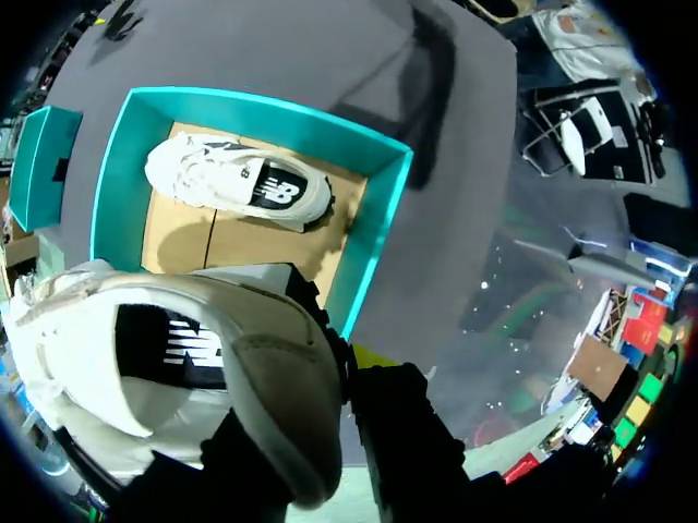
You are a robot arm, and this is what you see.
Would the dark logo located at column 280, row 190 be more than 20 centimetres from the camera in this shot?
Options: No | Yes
Yes
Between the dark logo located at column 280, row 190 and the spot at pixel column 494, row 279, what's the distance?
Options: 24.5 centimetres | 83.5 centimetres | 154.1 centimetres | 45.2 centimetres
154.1 centimetres
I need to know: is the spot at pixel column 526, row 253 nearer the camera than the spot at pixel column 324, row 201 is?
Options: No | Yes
No
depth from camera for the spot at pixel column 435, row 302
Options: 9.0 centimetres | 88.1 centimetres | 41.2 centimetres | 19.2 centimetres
41.2 centimetres
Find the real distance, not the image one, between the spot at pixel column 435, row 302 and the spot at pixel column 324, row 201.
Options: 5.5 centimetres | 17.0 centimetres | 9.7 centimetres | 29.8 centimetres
29.8 centimetres
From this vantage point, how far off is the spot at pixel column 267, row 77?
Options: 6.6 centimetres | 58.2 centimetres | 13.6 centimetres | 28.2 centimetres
28.2 centimetres
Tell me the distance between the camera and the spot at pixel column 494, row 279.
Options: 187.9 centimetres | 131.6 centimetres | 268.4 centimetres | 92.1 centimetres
131.6 centimetres
